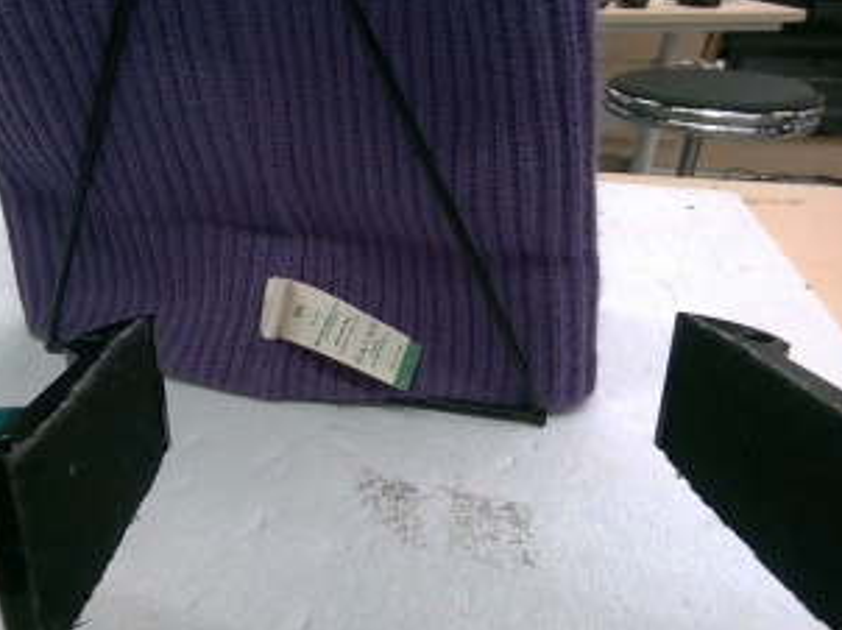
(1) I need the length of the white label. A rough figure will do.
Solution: about 57 mm
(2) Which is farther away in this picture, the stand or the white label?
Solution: the white label
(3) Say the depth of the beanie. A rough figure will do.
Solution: about 191 mm
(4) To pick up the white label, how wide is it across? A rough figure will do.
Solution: about 19 mm
